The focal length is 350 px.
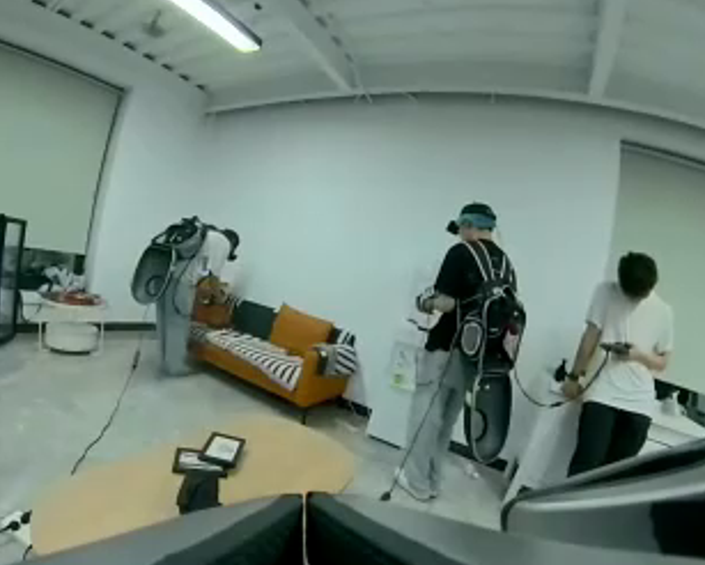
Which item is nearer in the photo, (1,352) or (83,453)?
(83,453)

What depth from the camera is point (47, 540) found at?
0.374 meters

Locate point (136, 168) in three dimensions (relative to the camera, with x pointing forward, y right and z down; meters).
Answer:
(2.991, -2.072, -1.186)

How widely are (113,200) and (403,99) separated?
2734 mm

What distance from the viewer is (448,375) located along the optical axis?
1565mm

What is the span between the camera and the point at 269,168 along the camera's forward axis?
317.7cm

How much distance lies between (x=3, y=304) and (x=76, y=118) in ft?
5.916

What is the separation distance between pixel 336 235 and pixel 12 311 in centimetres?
273.5

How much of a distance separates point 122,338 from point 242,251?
4.762ft

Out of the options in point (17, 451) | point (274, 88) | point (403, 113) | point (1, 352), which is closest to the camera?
point (17, 451)

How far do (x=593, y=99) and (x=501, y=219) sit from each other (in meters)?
1.031

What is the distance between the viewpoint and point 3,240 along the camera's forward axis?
5.816ft

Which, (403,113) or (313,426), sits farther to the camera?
(403,113)

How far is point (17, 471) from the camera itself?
0.853 metres

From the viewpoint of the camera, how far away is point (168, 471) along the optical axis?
70.6 cm

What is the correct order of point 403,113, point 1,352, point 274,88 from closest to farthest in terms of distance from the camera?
point 1,352
point 403,113
point 274,88

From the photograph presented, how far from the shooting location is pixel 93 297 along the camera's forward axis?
91.38 inches

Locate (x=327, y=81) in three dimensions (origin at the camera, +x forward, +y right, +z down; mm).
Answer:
(2826, -180, -1731)

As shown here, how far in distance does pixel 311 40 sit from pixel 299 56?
1.773ft

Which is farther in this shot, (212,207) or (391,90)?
(212,207)

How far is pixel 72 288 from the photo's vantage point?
2554 mm

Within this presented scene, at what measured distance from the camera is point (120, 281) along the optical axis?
9.891ft

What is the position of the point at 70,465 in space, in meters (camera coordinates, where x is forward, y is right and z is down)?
(1.044, -1.188, 0.749)
